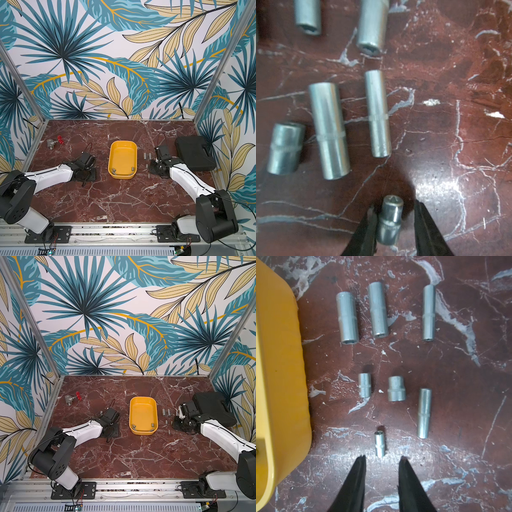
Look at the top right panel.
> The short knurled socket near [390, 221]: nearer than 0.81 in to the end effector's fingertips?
Yes.
